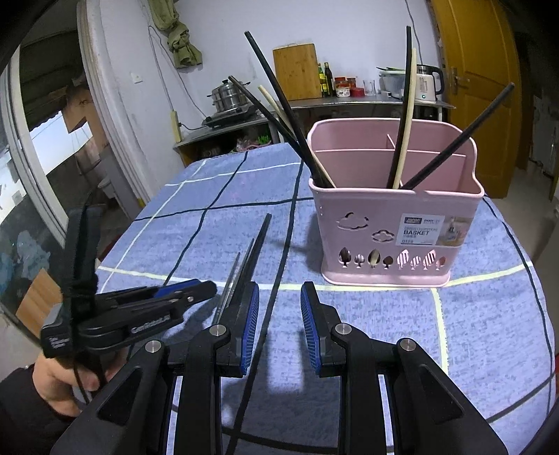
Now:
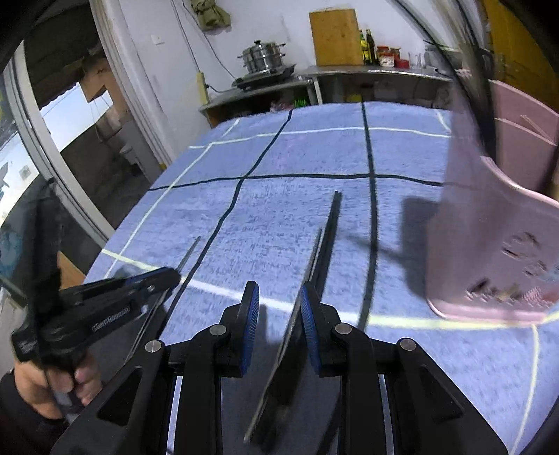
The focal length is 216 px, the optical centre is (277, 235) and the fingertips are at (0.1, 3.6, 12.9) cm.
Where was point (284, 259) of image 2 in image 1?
[230, 258]
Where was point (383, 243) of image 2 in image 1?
[294, 242]
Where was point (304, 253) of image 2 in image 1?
[242, 253]
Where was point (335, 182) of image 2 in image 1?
[268, 207]
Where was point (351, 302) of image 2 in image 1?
[269, 278]
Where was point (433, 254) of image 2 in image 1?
[325, 244]
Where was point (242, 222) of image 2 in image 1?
[205, 239]
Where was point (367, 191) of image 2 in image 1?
[288, 211]
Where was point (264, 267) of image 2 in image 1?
[218, 264]
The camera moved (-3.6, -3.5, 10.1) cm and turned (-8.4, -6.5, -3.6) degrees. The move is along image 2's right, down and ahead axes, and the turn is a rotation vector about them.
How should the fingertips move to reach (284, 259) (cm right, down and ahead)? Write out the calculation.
Match in image 1: (230, 258)
Lens distortion: small
Corrected for the turn = (230, 258) rotated by (8.4, 6.5, 3.6) degrees = (255, 224)
Shift in y = 224 - 259 = -35 px
Pixels from centre = 224 - 235 = -11 px
Depth = (focal length × move down - pixels from centre × move ahead) / shift = (216 × (-3.5) - (-11) × 10.1) / (-35) = (-756 - (-111.1)) / (-35) = -644.9 / (-35) = 18.4 cm
Right of the camera = (x - centre x) × depth / focal length = (284 - 277) × 18.4 / 216 = 0.6 cm
Down from the camera = (y - centre y) × depth / focal length = (259 - 235) × 18.4 / 216 = 2.0 cm
From the fingertips = (right, down, depth) - fingertips = (0.6, 2.0, 18.4) - (0.1, 3.6, 12.9) = (0.5, -1.6, 5.5) cm
Would closing now pinch that exact spot? no
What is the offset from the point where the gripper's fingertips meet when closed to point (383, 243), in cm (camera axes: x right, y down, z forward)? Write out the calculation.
Match in image 1: (294, 242)
Lens distortion: too large to triangulate
Depth ≈ 16.3 cm
Right of the camera ≈ 8.8 cm
Down from the camera ≈ 0.6 cm
From the fingertips = (right, down, depth) - fingertips = (8.8, 0.6, 16.3) - (0.1, 3.6, 12.9) = (8.7, -3.0, 3.4) cm
Would closing now pinch that exact spot? no
